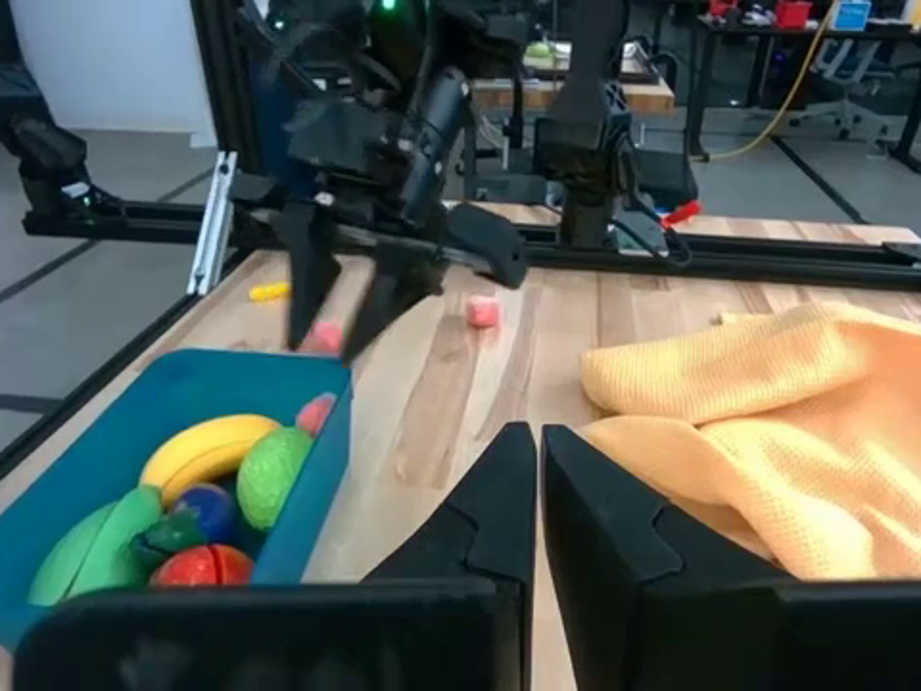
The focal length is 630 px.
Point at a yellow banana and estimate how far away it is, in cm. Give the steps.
Position in the image: (202, 452)
Edges: (195, 426), (221, 475)
Size in pixels = √((221 − 195)² + (475 − 426)²) = 55 px
True size ≈ 3.3 cm
Depth = focal length × true size ÷ size in pixels = 630 × 3.3 ÷ 55 = 37.8 cm
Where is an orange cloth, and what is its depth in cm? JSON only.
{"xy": [833, 425], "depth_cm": 40.5}
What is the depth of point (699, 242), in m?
0.675
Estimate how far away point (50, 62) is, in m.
3.895
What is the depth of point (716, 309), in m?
0.589
